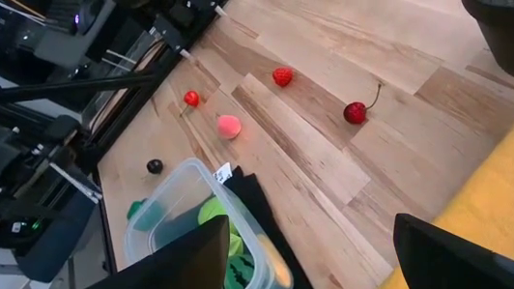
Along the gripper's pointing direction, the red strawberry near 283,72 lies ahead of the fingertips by 33.3 cm.
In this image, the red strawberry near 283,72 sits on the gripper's left.
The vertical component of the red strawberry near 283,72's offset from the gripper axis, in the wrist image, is 3.5 cm up.
